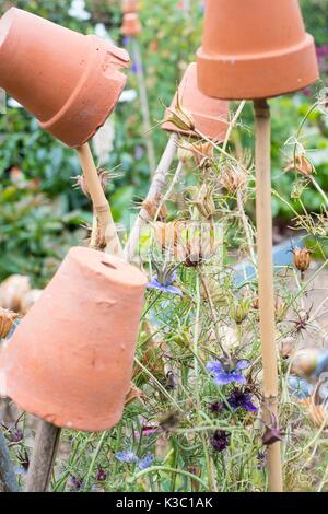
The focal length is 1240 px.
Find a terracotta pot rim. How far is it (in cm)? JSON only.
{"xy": [256, 69], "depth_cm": 103.7}
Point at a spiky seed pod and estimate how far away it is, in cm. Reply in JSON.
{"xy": [180, 117], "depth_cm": 124.6}
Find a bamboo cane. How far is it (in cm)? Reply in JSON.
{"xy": [267, 283], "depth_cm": 111.2}
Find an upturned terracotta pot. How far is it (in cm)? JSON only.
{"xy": [199, 108], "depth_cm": 138.9}
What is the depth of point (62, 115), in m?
1.204
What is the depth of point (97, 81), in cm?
119.7
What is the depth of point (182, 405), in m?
1.260
